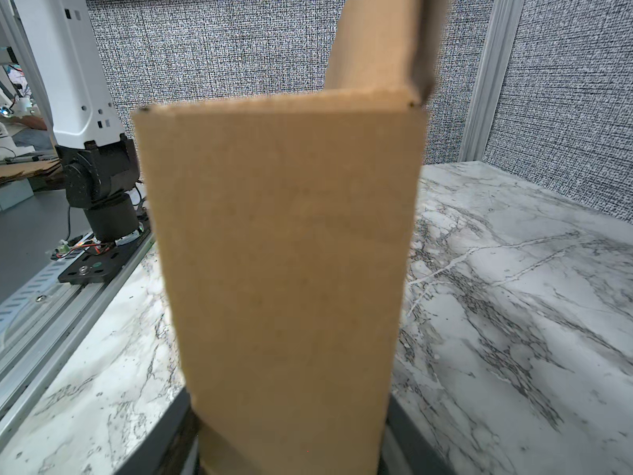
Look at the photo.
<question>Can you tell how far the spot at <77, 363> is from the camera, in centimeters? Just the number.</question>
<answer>22.5</answer>
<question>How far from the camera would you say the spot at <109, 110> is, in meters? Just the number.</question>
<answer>0.308</answer>
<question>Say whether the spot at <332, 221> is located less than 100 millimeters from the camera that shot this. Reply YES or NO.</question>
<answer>YES</answer>
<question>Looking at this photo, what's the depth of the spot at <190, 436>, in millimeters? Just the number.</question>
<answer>72</answer>
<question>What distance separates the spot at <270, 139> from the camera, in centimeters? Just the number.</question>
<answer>4.5</answer>
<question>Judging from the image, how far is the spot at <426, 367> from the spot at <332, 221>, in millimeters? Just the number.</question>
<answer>227</answer>
